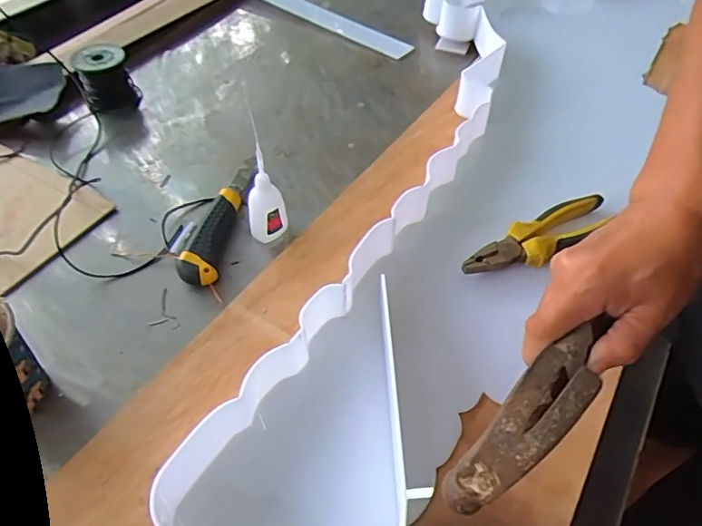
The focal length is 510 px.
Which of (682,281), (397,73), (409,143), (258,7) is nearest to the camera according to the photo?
(682,281)

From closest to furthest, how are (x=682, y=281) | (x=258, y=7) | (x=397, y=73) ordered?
(x=682, y=281) → (x=397, y=73) → (x=258, y=7)

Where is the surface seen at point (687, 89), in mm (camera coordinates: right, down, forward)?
(230, -118, 346)

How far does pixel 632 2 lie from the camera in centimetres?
112.3

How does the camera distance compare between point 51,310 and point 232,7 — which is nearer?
point 51,310

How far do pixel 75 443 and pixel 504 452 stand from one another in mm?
354

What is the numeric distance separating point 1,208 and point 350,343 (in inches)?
17.55

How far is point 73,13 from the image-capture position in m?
0.898

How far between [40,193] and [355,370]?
443 millimetres

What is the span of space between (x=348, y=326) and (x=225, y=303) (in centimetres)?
12.5

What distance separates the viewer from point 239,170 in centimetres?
63.5

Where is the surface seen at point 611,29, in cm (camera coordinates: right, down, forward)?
(57.9, -51.9, 112.8)

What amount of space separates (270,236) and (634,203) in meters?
0.351

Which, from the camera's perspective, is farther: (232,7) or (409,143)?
(232,7)

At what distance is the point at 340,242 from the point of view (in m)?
0.546

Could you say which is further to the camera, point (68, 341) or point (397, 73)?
point (397, 73)

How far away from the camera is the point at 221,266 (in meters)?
0.538

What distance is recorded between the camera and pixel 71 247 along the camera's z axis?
0.540 m

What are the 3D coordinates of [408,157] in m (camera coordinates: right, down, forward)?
(0.072, -0.133, 0.637)

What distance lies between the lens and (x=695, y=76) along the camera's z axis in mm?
340

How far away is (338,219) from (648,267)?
32.3 cm

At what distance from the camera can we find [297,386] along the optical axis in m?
0.438

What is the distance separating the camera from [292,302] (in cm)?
48.9
